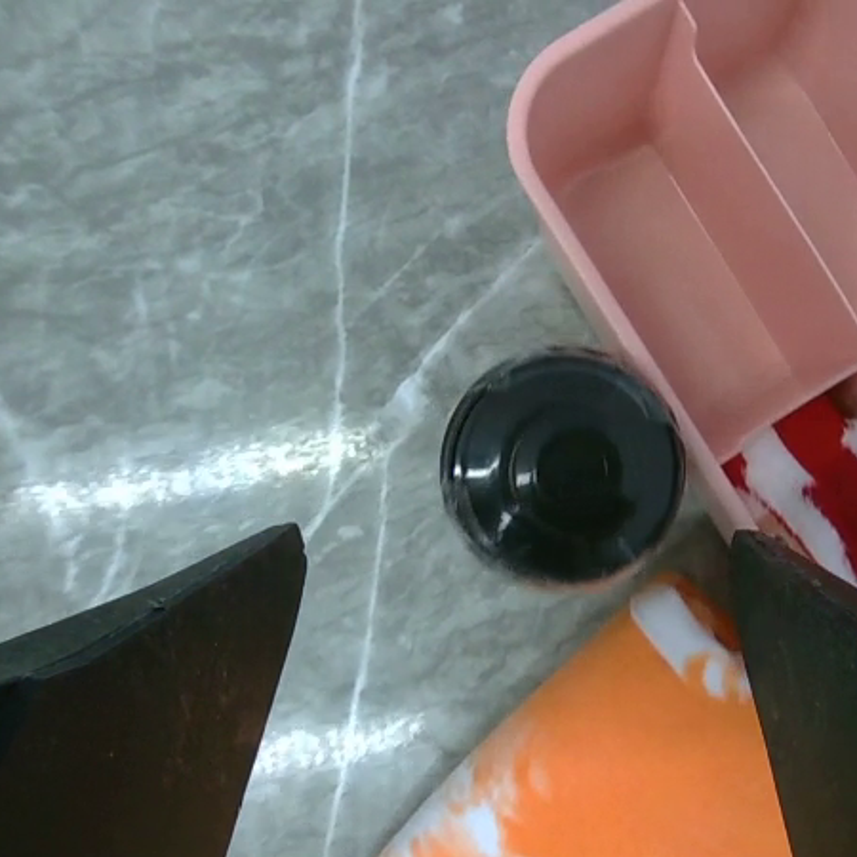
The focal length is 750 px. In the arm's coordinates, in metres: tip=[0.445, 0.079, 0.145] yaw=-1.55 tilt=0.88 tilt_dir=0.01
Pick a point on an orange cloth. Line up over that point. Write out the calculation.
Orange cloth: at (623, 798)
Where the gripper would land: (514, 536)
Gap right in the picture: about 0.031 m
Gap up in the picture: about -0.093 m
Picture right, in the arm's axes = (cos(yaw), sin(yaw)) = (cos(-1.55), sin(-1.55)) = (0.021, -1.000)
Picture up, in the arm's axes = (-sin(yaw), cos(yaw)) = (1.000, 0.021)
Move = gap right * picture right + gap up * picture up = 0.031 * (0.021, -1.000) + (-0.093) * (1.000, 0.021) = (-0.092, -0.033) m
Goal = tip + move = (0.445, 0.079) + (-0.092, -0.033) = (0.353, 0.046) m
Length of the move = sqrt((-0.092)^2 + (-0.033)^2) = 0.098 m
Lined up before moving (within 0.02 m)? 0.098 >= 0.02, so no
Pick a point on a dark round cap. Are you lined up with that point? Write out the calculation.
Dark round cap: at (564, 456)
Where the gripper would land: (514, 536)
Gap right in the picture: about 0.010 m
Gap up in the picture: about 0.018 m
Picture right, in the arm's axes = (cos(yaw), sin(yaw)) = (cos(-1.55), sin(-1.55)) = (0.021, -1.000)
Picture up, in the arm's axes = (-sin(yaw), cos(yaw)) = (1.000, 0.021)
Move = gap right * picture right + gap up * picture up = 0.010 * (0.021, -1.000) + 0.018 * (1.000, 0.021) = (0.018, -0.010) m
Goal = tip + move = (0.445, 0.079) + (0.018, -0.010) = (0.463, 0.069) m
Length of the move = sqrt(0.018^2 + (-0.010)^2) = 0.021 m
Lined up (within 0.02 m)? 0.021 >= 0.02, so no
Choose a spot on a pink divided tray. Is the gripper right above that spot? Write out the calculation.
Pink divided tray: at (783, 219)
Where the gripper would land: (514, 536)
Gap right in the picture: about 0.077 m
Gap up in the picture: about 0.086 m
Picture right, in the arm's axes = (cos(yaw), sin(yaw)) = (cos(-1.55), sin(-1.55)) = (0.021, -1.000)
Picture up, in the arm's axes = (-sin(yaw), cos(yaw)) = (1.000, 0.021)
Move = gap right * picture right + gap up * picture up = 0.077 * (0.021, -1.000) + 0.086 * (1.000, 0.021) = (0.088, -0.075) m
Goal = tip + move = (0.445, 0.079) + (0.088, -0.075) = (0.533, 0.004) m
Length of the move = sqrt(0.088^2 + (-0.075)^2) = 0.116 m
Lined up (within 0.02 m)? 0.116 >= 0.02, so no
